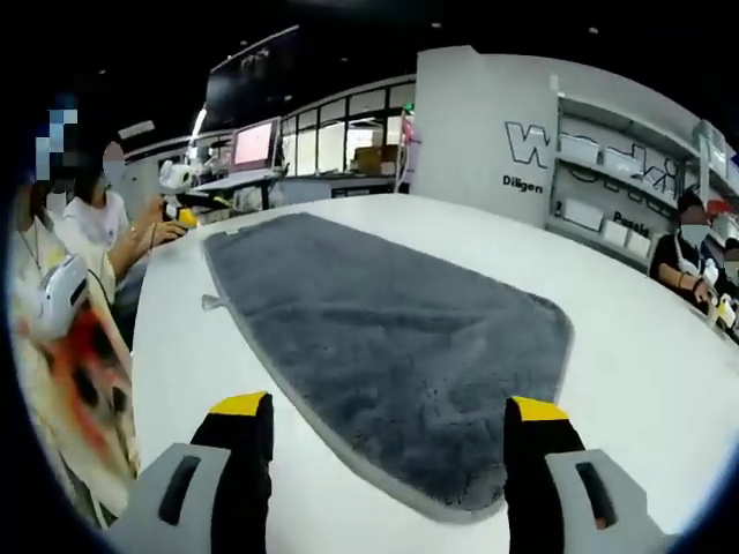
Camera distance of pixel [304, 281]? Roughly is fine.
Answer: 32 cm
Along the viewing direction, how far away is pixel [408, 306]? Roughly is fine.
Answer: 28 cm
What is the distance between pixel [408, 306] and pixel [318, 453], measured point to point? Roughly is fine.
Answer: 19 cm
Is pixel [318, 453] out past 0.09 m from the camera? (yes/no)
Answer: Yes
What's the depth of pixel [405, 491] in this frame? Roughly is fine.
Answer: 11 cm
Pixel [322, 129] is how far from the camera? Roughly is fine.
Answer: 407 cm
